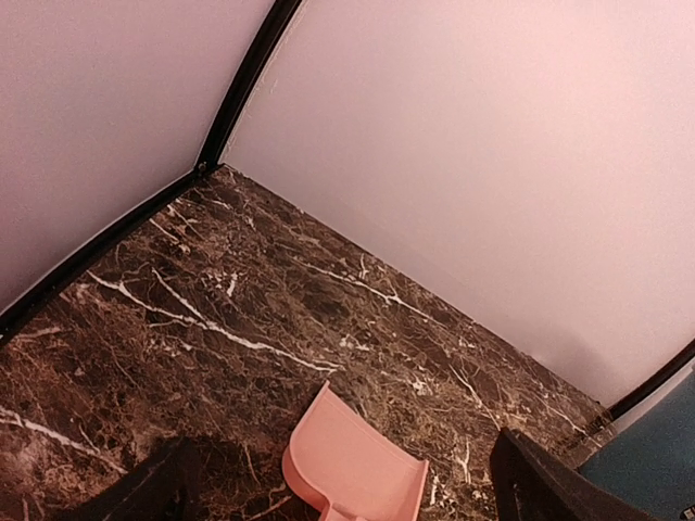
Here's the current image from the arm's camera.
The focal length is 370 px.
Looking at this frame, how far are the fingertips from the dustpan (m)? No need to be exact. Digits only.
0.26
